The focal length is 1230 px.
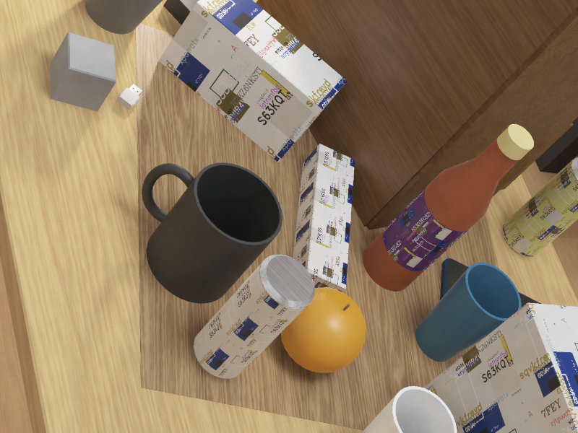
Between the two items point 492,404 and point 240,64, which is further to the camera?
point 240,64

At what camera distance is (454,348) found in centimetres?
123.5

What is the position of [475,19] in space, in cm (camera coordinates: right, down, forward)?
(17.8, -18.9, 117.3)

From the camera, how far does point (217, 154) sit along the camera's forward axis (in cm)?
127.1

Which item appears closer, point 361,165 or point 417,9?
point 417,9

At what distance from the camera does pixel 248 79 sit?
126.8 cm

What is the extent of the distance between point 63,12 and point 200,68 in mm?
153

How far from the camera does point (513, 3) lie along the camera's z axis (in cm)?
113.7

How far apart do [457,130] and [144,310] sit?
14.04 inches

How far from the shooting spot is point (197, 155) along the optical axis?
1.254m

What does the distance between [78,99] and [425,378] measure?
44.3 cm

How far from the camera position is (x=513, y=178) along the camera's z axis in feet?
4.759

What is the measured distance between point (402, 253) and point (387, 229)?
0.109 feet

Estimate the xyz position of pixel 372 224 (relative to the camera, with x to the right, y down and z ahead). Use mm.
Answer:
(90, 8, 1317)

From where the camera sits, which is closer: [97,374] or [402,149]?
[97,374]

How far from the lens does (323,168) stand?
128.4 centimetres

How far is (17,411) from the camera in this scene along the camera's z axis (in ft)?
6.678
